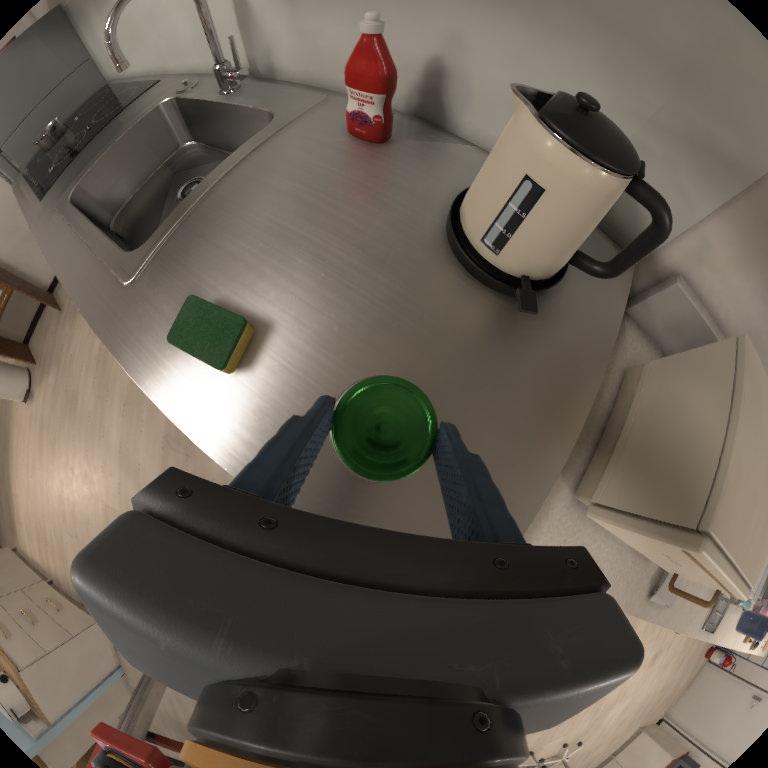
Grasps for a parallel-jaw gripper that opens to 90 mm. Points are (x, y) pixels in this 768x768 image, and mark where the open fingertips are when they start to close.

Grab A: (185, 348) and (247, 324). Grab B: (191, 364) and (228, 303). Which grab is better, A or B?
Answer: B

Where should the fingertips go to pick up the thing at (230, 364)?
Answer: [[197, 368], [229, 304]]

